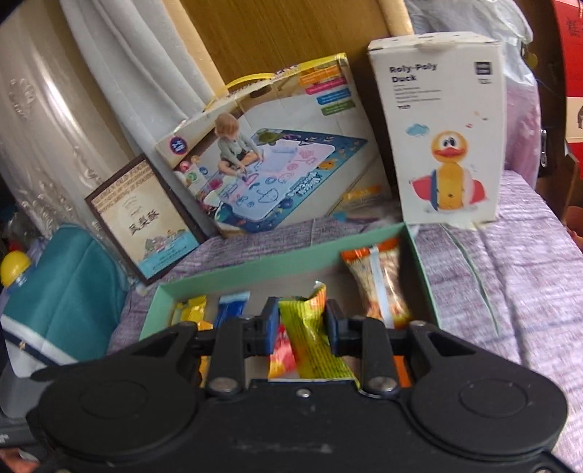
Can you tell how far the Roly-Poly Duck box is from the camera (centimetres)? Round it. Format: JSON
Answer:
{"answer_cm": 24}
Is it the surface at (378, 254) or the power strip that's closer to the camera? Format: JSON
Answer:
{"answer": null}
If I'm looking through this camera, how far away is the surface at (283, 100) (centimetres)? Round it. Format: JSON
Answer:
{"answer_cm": 31}
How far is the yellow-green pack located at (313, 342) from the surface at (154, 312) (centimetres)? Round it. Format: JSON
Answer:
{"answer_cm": 35}
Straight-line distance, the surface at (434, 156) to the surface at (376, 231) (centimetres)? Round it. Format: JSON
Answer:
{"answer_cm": 11}
